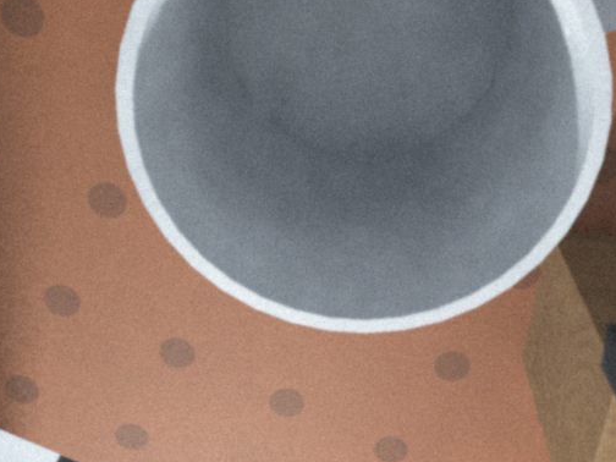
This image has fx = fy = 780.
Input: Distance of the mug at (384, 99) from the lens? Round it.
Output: 24 centimetres.
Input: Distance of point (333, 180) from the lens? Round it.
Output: 22 centimetres.
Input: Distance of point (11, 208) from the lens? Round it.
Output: 27 centimetres.
